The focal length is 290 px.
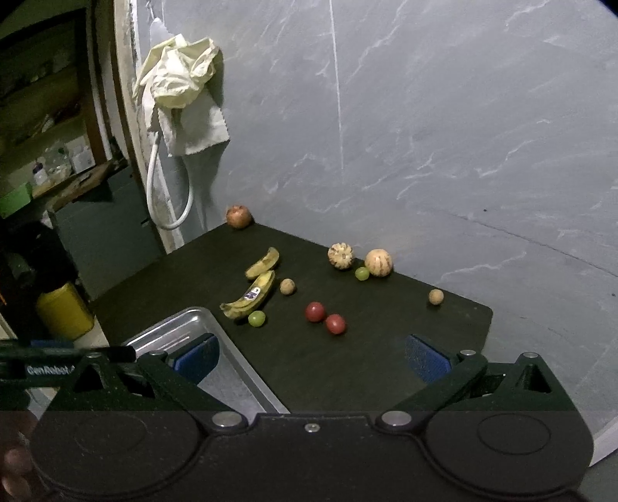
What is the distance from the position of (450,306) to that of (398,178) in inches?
9.38

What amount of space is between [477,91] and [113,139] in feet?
4.699

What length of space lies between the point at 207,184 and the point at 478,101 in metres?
0.784

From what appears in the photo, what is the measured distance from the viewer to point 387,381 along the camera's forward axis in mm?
361

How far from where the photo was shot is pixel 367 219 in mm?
543

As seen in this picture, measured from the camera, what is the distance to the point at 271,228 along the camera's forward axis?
73.6 centimetres

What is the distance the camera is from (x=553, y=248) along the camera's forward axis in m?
0.328

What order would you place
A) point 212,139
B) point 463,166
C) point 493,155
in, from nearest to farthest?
1. point 493,155
2. point 463,166
3. point 212,139

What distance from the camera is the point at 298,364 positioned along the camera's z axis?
15.64 inches

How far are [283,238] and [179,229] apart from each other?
48.4 centimetres

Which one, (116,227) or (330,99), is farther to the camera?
(116,227)

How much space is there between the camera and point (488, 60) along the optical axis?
26.1 cm

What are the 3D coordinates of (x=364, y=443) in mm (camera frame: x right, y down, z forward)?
(10, 35, 48)

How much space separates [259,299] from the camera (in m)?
0.485

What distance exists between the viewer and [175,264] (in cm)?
63.2

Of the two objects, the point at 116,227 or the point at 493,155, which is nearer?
the point at 493,155

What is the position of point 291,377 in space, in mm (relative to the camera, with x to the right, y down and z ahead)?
(-29, 155, 379)

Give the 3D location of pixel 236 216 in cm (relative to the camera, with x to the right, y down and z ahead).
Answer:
(-19.5, -12.7, 71.9)

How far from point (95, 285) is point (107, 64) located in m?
1.298

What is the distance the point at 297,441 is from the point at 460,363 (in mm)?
58

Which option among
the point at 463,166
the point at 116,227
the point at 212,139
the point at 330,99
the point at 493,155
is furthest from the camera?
the point at 116,227

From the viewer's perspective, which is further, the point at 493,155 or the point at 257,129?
the point at 257,129

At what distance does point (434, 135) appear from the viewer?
0.378 m
